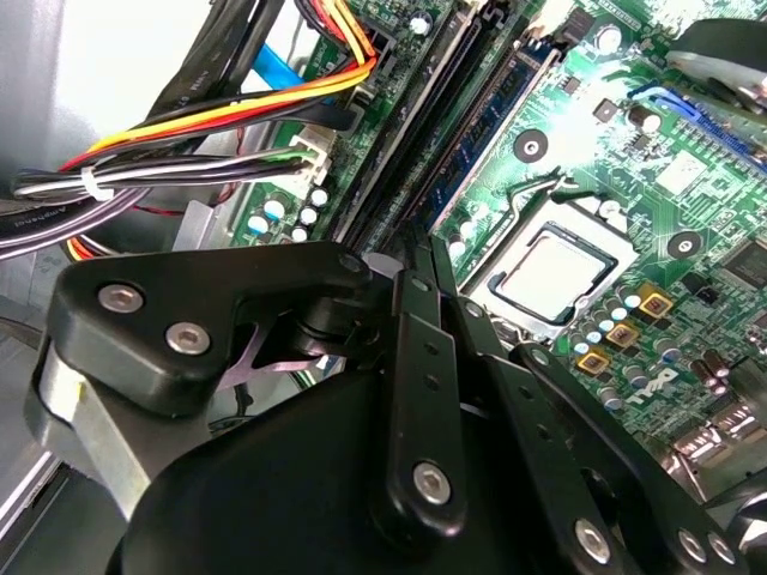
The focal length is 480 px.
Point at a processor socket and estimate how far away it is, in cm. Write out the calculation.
Location: (560, 256)
Edge pixels: (509, 320), (597, 211)
Apparent span = √((597 − 509)² + (320 − 211)²) = 140 px
Real span ≈ 5.6 cm
Depth = focal length × real span / apparent span = 480 × 5.6 / 140 = 19.2 cm
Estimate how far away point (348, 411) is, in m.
0.08
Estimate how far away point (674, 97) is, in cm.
14.1
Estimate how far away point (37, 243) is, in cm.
13.2
